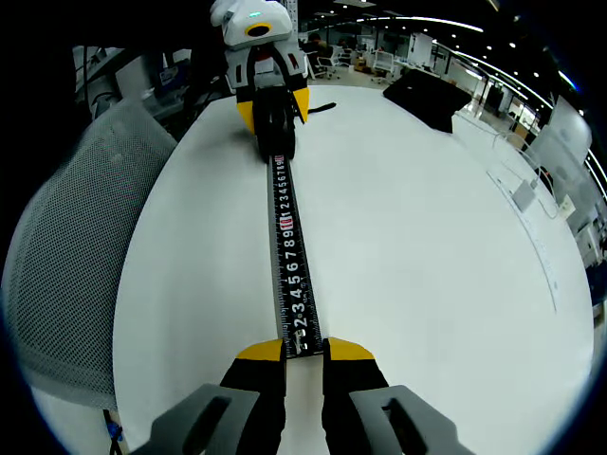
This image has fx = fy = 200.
I'm about to grab the tape measure located at 302,336. How wide is it, in m?

0.025 m

What is the depth value of the tape measure located at 302,336, in m?

0.115 m

